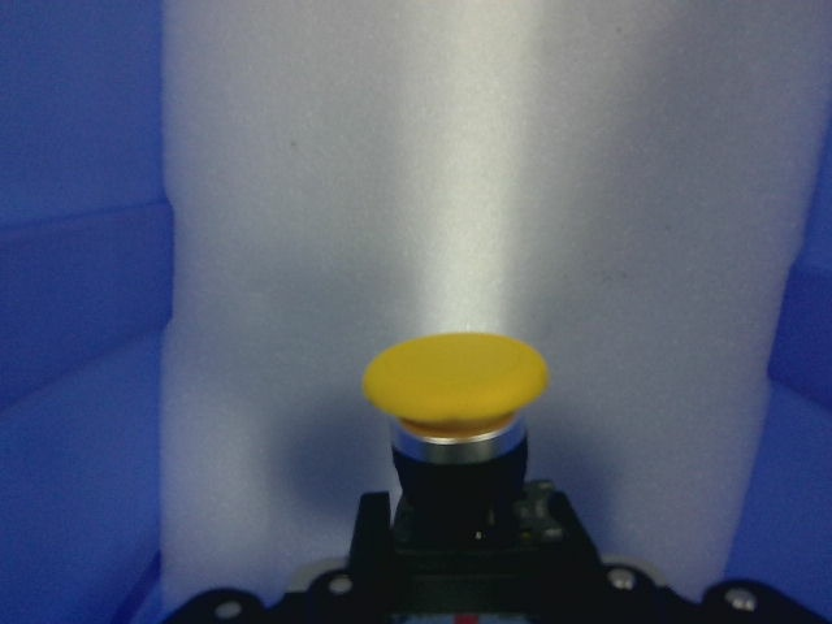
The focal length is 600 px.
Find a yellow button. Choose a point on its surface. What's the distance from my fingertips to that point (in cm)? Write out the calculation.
Where the fingertips would meet: pixel (463, 529), depth ~ 16.0 cm
Yellow button: pixel (446, 382), depth ~ 13.5 cm
Ahead = object depth - fingertip depth = 13.5 - 16.0 = -2.5 cm
Right of the fingertips ~ -0.6 cm
Down from the fingertips ~ -4.2 cm
Straight-line distance = sqrt(ahead**2 + right**2 + down**2) = sqrt((-2.5)**2 + (-0.6)**2 + (-4.2)**2) = 4.9 cm
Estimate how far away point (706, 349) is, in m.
0.17
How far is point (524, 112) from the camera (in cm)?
16.0
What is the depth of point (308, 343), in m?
0.17
